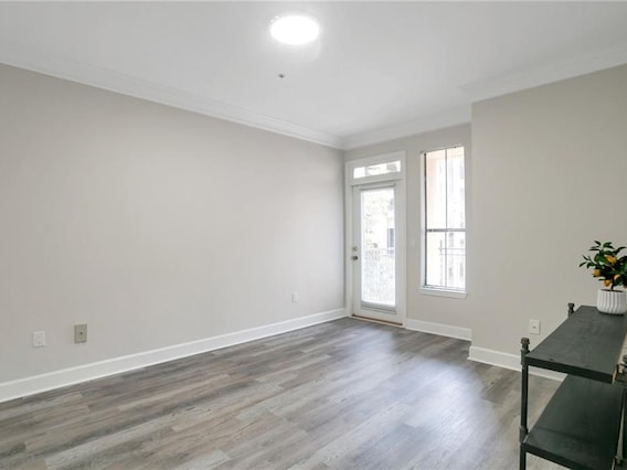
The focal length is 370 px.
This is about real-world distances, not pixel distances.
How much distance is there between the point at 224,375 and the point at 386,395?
1407mm

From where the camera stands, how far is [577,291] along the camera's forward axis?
315 centimetres

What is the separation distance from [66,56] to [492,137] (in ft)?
12.5

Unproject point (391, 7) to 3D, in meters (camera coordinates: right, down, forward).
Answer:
(0.49, -1.45, 2.36)

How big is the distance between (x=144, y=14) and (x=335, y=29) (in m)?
1.28

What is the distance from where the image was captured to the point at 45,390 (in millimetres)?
2862

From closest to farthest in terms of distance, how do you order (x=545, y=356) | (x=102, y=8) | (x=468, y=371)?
(x=545, y=356)
(x=102, y=8)
(x=468, y=371)

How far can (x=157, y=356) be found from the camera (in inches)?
139

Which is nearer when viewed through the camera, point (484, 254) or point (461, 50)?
point (461, 50)

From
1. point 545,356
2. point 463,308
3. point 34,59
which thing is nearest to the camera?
point 545,356

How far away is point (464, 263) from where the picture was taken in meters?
4.49

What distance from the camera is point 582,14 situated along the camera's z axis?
8.24 feet

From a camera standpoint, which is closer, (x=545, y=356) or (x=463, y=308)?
(x=545, y=356)

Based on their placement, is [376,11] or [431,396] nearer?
[376,11]

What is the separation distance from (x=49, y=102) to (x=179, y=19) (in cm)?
140

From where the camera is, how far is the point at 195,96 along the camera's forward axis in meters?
3.75

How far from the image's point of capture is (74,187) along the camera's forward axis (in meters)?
3.05

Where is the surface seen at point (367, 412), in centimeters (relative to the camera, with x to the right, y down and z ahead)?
(37, 124, 259)

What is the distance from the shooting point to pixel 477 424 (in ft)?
7.99

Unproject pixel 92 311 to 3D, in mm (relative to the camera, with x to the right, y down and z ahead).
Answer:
(-1928, 668, 3136)

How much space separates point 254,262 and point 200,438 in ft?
7.65

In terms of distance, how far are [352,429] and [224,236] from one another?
2466mm

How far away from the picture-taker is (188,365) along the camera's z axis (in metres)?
3.48
